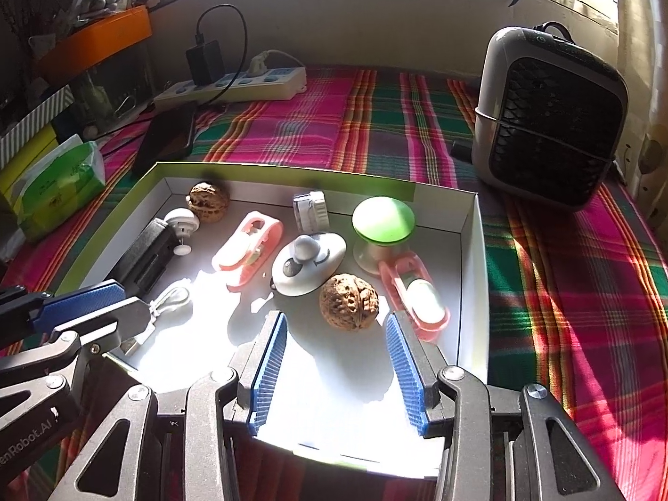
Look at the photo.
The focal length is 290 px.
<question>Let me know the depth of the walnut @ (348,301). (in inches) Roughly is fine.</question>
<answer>5 in</answer>
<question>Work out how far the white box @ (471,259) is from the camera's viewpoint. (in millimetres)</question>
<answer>143 mm</answer>
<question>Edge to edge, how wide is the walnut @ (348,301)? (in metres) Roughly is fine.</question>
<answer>0.03 m</answer>
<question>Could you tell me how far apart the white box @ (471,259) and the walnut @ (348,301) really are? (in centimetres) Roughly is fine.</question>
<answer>7 cm</answer>
